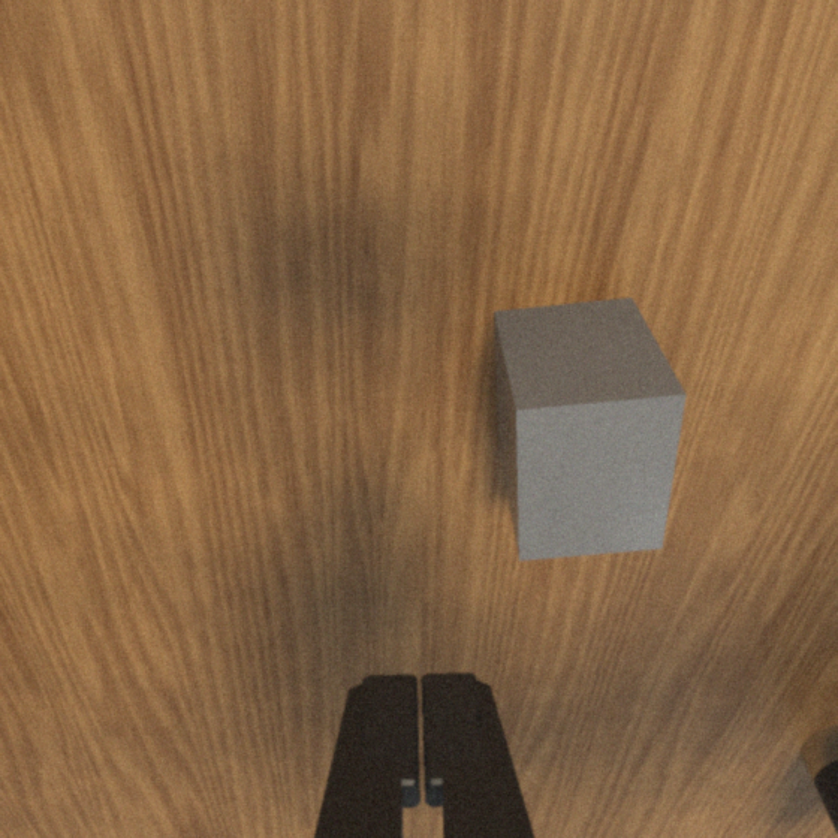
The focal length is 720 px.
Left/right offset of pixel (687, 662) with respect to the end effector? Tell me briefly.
I'd say 12 centimetres to the right.
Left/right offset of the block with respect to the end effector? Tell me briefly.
I'd say 4 centimetres to the right.
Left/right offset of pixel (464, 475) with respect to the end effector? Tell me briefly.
I'd say 2 centimetres to the right.
